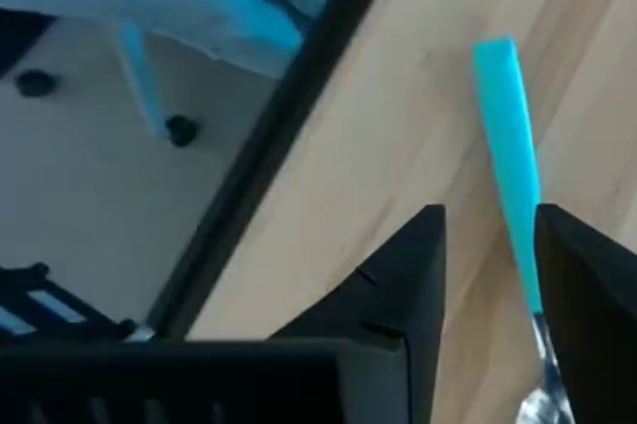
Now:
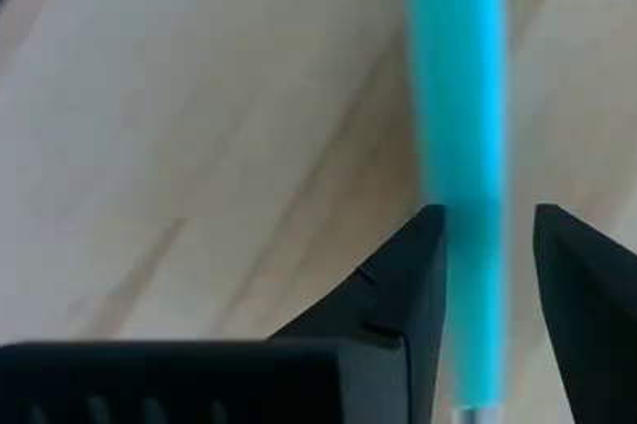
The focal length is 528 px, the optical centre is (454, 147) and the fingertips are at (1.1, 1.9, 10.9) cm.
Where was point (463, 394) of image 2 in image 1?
[529, 303]
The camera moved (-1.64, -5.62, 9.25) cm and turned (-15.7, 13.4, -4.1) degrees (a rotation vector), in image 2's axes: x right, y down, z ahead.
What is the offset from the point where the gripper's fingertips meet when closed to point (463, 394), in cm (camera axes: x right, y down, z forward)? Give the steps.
In image 1: (529, 303)
Lens distortion: small
With the camera's turn undone = (529, 303) rotated by (15.7, -13.4, 4.1) degrees = (398, 154)
Shift in y = 154 - 394 = -240 px
Pixels from centre = 154 - 147 = 7 px
Depth = (focal length × move down - pixels from centre × move ahead) / shift = (528 × (-5.62) - 7 × 9.25) / (-240) = (-2967.36 - 64.75) / (-240) = -3032.11 / (-240) = 12.6 cm
Right of the camera = (x - centre x) × depth / focal length = (463 - 454) × 12.6 / 528 = 0.2 cm
Down from the camera = (y - centre y) × depth / focal length = (394 - 147) × 12.6 / 528 = 5.9 cm
Offset = (right, down, depth) - fingertips = (0.2, 5.9, 12.6) - (1.1, 1.9, 10.9) = (-0.9, 4.0, 1.7) cm
Is that point where the fingertips would close? no
